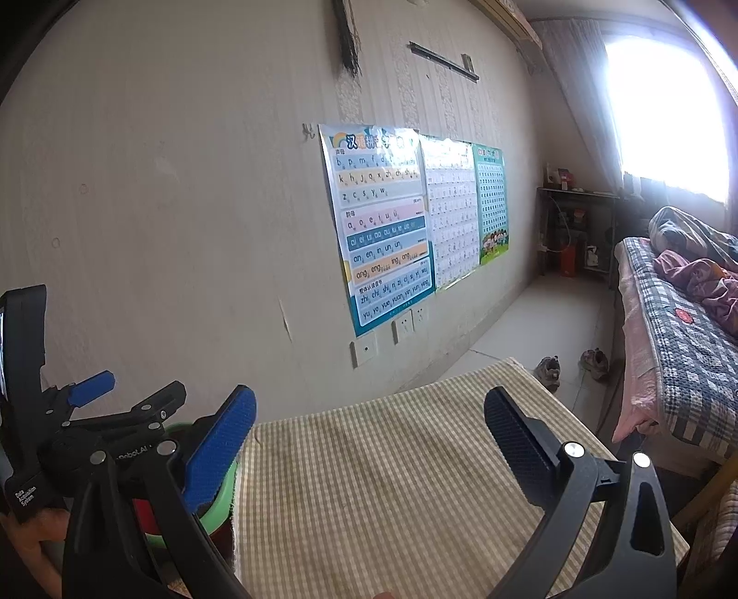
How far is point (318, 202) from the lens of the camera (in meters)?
0.639

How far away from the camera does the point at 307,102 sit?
53.9 cm

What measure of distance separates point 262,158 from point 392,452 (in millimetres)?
613

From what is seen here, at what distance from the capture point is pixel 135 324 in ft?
1.341

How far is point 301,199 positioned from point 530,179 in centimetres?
183.0

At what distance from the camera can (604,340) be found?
114.0 centimetres

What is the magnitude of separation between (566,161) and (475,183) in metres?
1.627

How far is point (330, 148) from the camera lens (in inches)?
24.35

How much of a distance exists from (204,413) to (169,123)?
2.062 ft

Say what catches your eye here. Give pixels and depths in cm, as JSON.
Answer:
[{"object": "checked tablecloth", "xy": [392, 484], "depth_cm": 32.9}]

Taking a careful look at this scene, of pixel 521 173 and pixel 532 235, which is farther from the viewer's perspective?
pixel 532 235

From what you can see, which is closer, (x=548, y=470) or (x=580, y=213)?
(x=548, y=470)

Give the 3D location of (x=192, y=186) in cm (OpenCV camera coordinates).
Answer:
(-34.4, -23.9, 43.0)

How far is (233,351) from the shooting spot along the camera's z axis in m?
0.573

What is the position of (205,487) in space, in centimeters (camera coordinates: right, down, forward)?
(-5.2, 5.5, 6.5)

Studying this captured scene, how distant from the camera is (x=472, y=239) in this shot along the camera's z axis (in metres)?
1.176

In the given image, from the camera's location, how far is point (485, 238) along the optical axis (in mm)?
1267

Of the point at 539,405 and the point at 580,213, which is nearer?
the point at 539,405
